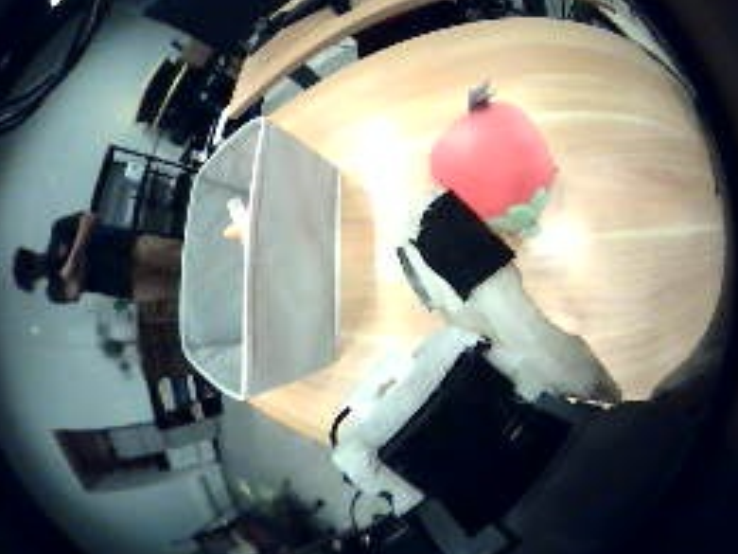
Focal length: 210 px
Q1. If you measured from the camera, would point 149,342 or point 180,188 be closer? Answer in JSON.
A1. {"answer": "point 149,342"}

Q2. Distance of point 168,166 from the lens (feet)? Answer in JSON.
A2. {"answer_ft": 5.3}

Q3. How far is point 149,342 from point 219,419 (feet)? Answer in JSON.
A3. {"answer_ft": 4.6}

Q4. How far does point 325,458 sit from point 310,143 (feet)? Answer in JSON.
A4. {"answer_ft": 5.9}

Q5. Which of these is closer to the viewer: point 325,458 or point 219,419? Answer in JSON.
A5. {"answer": "point 325,458"}

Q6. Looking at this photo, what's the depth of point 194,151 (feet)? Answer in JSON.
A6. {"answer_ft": 5.1}

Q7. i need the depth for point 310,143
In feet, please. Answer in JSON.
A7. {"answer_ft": 1.2}

